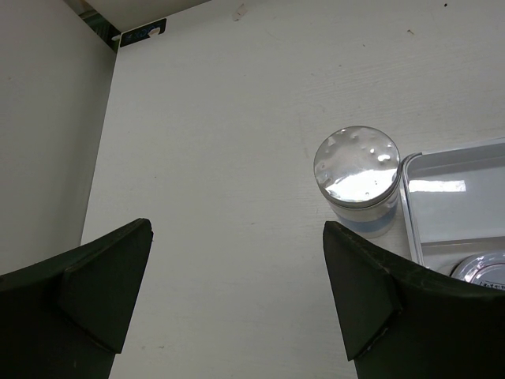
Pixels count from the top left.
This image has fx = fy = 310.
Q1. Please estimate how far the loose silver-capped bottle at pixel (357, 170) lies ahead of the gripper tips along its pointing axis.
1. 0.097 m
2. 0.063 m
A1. 2

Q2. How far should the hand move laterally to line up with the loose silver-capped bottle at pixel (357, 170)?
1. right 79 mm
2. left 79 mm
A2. 1

